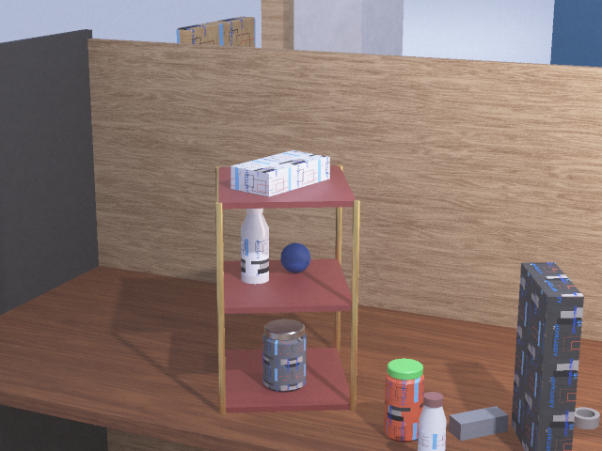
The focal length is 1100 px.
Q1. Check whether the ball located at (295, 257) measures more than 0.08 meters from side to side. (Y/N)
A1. N.

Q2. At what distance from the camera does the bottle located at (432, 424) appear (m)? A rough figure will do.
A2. Approximately 1.7 meters.

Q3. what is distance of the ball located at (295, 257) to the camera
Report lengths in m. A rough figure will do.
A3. Approximately 2.0 meters.

